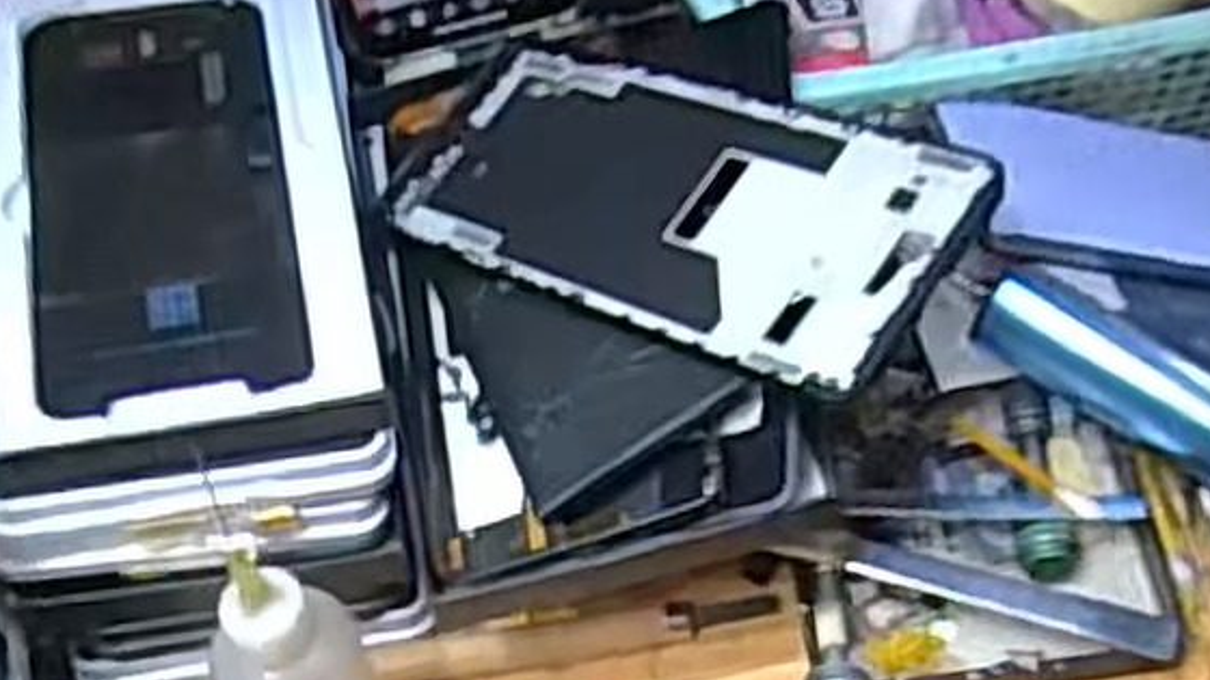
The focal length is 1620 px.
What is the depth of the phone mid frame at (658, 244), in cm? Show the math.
Endpoints: (429, 151), (937, 287)
Real size ~ 13.6 cm
Size in pixels = sqrt((937 - 429)**2 + (287 - 151)**2) = 526 px
Depth = focal length * real size / size in pixels = 1620 * 13.6 / 526 = 41.9 cm
